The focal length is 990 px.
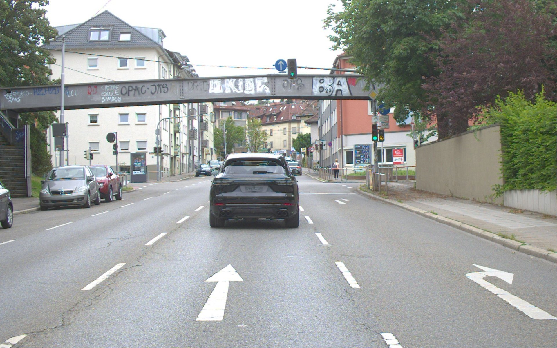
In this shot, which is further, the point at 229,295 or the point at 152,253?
the point at 152,253

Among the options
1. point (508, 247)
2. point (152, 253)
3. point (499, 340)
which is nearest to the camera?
point (499, 340)

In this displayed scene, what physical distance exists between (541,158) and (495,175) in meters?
5.08

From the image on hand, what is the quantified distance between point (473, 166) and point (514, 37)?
4252 millimetres

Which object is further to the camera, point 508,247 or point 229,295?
point 508,247

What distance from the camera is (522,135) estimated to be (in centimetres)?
2608

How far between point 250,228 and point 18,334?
1268 centimetres

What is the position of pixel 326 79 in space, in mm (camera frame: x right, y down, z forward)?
(2738, -4936, 54187)

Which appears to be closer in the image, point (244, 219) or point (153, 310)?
point (153, 310)

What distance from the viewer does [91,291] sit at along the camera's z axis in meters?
11.7

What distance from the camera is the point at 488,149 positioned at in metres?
29.5

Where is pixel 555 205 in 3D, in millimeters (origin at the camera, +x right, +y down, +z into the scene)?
(6343, 793, 22563)

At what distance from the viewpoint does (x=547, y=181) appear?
23.6 metres

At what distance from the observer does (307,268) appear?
1415 centimetres

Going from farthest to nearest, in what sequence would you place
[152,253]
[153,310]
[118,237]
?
1. [118,237]
2. [152,253]
3. [153,310]

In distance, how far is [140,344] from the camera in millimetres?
8366

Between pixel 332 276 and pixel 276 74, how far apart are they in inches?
1647

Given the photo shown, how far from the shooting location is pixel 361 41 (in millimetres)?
39821

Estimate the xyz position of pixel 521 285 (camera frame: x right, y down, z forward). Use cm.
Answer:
(297, 139, 1208)

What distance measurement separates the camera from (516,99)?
2715 cm

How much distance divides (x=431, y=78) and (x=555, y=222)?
11.5m

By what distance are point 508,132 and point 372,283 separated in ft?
51.4

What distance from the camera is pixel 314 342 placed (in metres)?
8.45
